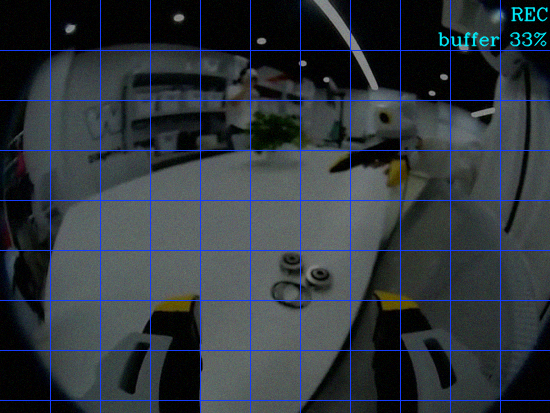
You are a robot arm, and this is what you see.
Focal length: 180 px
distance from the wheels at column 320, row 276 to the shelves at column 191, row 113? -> 95 inches
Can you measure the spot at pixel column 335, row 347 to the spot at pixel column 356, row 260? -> 7 inches
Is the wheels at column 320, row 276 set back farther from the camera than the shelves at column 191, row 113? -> No
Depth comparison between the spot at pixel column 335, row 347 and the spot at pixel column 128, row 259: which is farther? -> The spot at pixel column 128, row 259
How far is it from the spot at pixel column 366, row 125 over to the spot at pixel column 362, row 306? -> 205 inches
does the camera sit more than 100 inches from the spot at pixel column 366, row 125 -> Yes
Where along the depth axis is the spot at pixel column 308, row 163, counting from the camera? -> 42 inches
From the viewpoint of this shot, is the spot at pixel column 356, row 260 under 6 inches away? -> No
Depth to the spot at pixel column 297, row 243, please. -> 14 inches
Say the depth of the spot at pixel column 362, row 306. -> 10 inches
